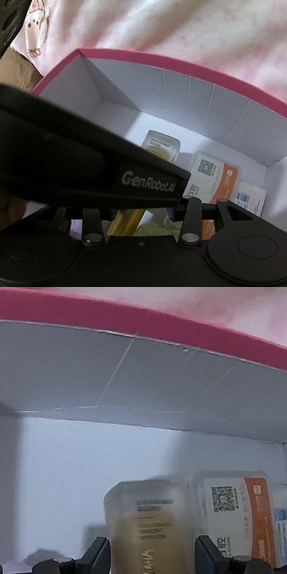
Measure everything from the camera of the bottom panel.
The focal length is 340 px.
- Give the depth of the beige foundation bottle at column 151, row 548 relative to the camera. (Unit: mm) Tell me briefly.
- Somewhere near 136 mm.
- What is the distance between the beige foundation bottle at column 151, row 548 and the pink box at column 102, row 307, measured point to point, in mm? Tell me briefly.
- Somewhere around 97 mm.
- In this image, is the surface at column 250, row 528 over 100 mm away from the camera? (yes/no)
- Yes.
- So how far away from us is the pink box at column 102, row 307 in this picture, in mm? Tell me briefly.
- About 115 mm.
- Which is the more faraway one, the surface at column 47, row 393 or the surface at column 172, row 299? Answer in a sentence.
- I think the surface at column 47, row 393.
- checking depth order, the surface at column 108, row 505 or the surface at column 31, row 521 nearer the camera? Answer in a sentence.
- That's the surface at column 108, row 505.
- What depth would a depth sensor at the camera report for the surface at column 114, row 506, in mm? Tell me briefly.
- Depth: 147 mm.
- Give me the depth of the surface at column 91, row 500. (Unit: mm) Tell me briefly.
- Estimated at 193 mm.
